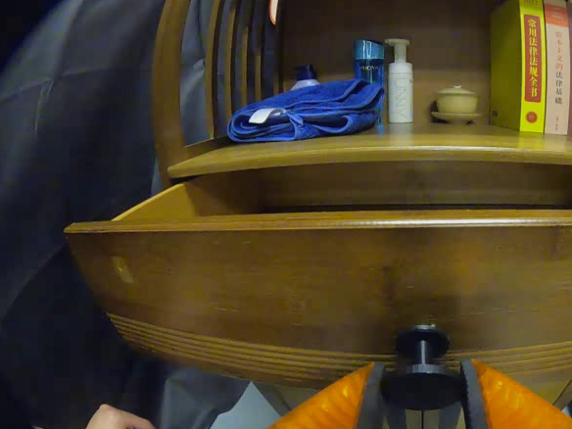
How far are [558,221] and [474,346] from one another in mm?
86

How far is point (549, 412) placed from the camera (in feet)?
0.189

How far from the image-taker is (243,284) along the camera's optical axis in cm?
16.5

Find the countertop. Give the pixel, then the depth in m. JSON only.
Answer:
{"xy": [415, 150], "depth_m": 0.247}

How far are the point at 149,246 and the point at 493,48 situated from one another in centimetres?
62.2

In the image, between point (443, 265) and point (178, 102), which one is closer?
point (443, 265)

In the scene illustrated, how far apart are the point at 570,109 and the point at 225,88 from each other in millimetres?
525

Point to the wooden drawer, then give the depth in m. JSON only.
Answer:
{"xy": [415, 276], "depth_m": 0.128}

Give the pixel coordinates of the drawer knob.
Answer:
(421,364)

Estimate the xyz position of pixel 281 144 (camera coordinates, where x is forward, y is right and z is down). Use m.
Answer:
(0.360, -0.009, -0.089)

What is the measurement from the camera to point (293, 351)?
0.172m

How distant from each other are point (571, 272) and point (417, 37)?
1.961 ft

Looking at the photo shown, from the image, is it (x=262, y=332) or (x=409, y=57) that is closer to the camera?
(x=262, y=332)

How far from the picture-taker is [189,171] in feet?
1.122

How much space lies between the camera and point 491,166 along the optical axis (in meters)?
0.344

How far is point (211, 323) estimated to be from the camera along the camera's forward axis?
7.44 inches

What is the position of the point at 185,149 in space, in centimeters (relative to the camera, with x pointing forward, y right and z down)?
(39.3, -13.6, -9.3)

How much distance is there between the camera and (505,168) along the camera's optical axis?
0.337m

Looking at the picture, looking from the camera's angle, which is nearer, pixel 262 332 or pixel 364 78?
pixel 262 332

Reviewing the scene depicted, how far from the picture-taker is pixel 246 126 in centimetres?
42.9
